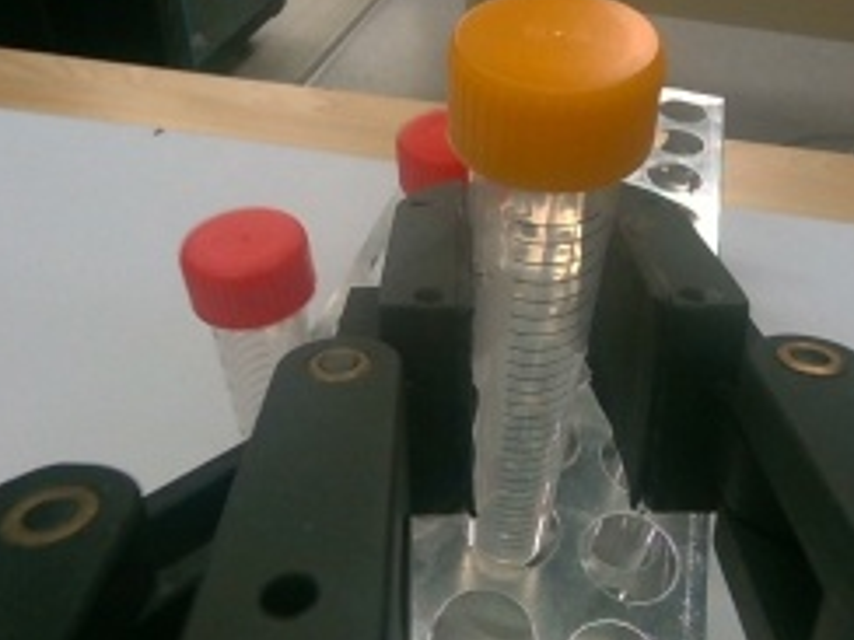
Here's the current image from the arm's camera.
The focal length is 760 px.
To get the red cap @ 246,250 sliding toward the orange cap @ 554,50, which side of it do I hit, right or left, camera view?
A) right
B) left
B) left
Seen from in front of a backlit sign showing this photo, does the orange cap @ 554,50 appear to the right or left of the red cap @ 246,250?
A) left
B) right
B) right
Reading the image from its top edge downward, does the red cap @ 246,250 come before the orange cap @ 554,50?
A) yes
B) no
B) no
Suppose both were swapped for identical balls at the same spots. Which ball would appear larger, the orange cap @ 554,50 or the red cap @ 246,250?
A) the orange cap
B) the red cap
A) the orange cap
